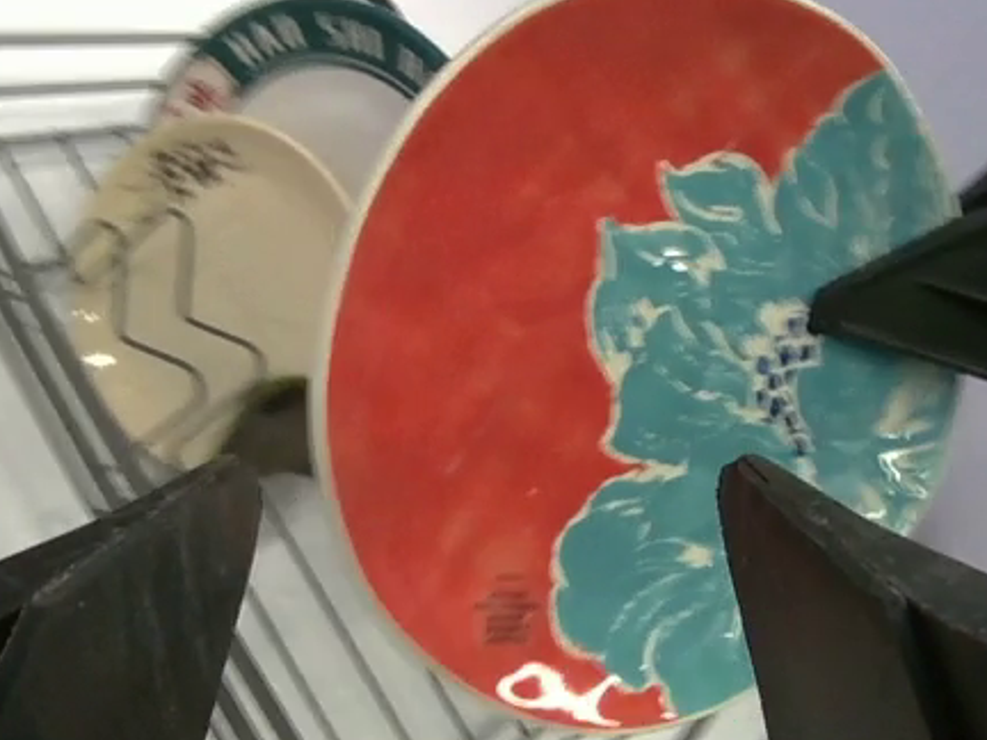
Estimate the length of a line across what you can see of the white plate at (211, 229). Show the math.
Real size ≈ 13.8 cm
Opposite edges: (158, 458), (237, 120)
Apparent size = √((237 - 158)² + (458 - 120)²) = 347 px
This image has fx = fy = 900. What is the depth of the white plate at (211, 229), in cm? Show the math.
Distance = focal length · real size / apparent size = 900 · 13.8 / 347 = 35.8 cm
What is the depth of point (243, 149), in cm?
35.2
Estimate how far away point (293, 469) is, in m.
0.38
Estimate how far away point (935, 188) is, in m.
0.28
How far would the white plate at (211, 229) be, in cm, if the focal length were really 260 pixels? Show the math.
Distance = focal length · real size / apparent size = 260 · 13.8 / 347 = 10.3 cm
